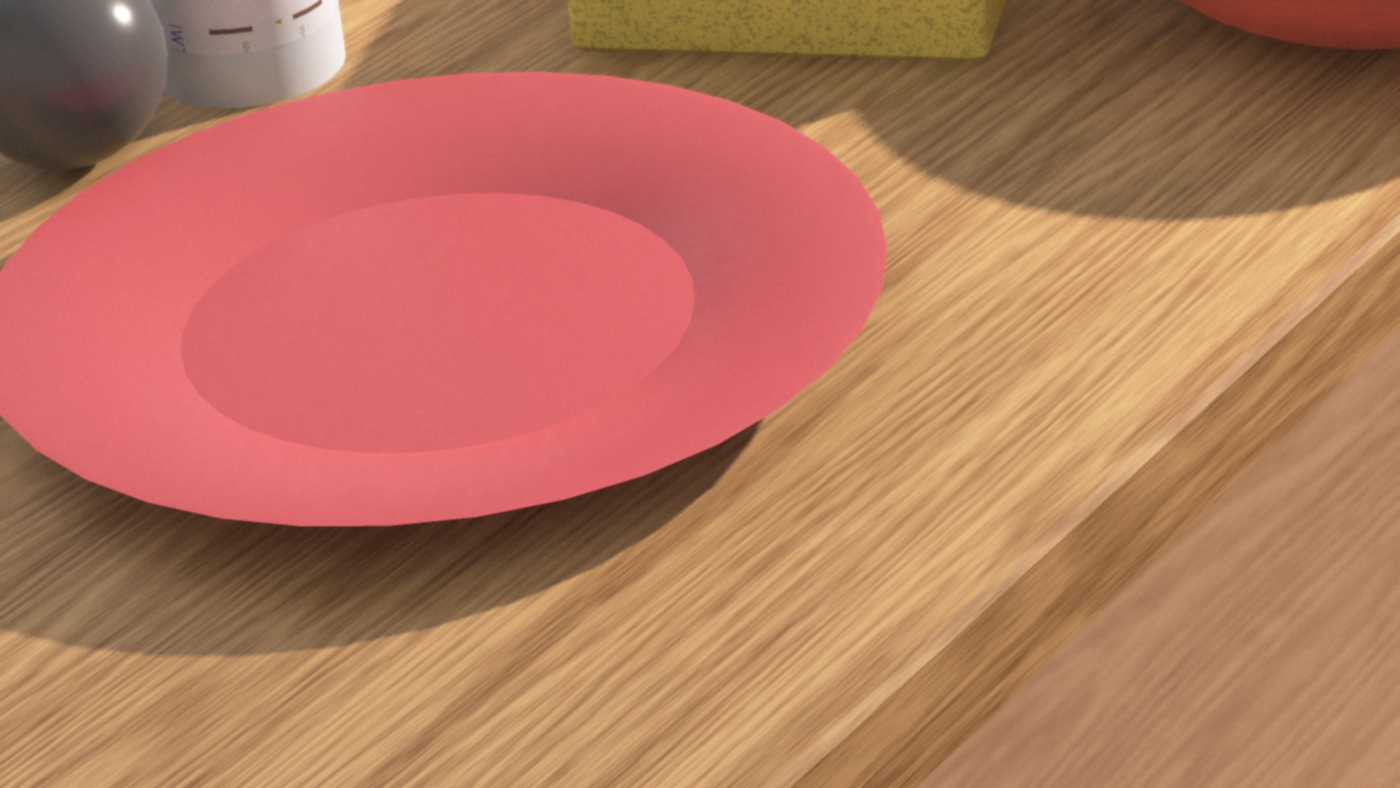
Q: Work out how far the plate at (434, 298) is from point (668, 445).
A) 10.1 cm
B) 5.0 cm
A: A) 10.1 cm
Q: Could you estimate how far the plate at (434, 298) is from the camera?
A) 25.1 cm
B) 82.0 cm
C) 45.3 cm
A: B) 82.0 cm
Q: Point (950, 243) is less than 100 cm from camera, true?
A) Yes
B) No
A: A) Yes
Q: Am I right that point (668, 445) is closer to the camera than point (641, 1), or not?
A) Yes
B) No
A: A) Yes
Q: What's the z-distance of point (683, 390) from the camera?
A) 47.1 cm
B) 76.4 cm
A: B) 76.4 cm
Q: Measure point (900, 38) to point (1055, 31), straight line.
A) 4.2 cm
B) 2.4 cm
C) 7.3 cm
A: A) 4.2 cm
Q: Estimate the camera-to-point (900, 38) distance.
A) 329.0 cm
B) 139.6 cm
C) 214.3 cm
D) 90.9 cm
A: D) 90.9 cm
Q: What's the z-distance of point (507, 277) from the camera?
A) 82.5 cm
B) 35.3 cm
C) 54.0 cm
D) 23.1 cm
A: A) 82.5 cm
